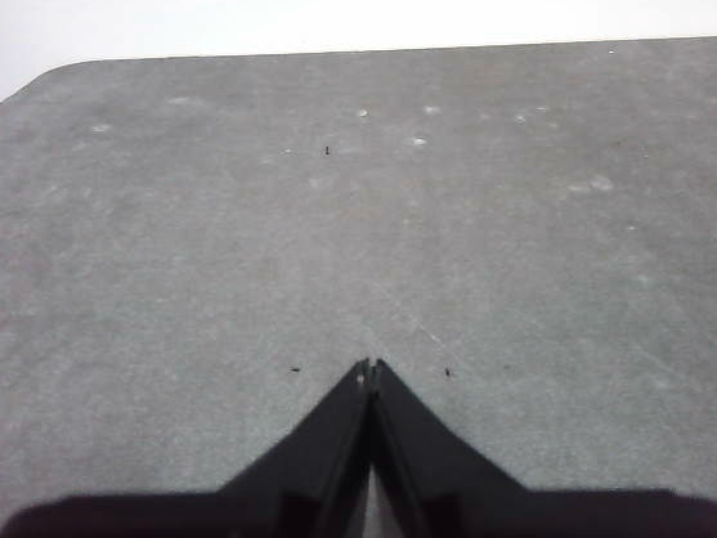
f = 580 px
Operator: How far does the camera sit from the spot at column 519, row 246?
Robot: 35.9 centimeters
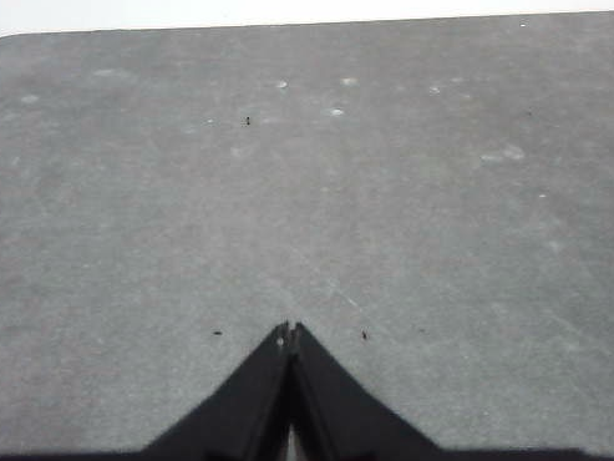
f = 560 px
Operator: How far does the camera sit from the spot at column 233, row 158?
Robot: 43.0 centimeters
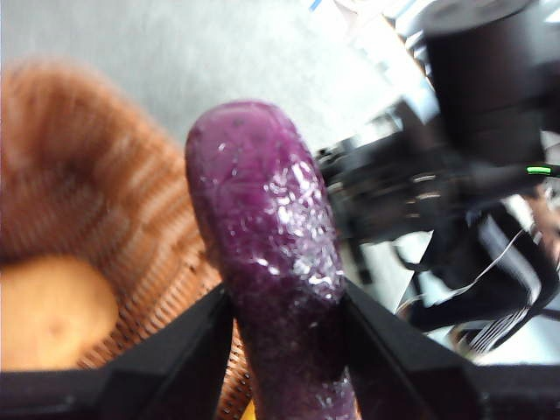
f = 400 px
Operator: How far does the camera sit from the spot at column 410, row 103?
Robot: 25.3 centimeters
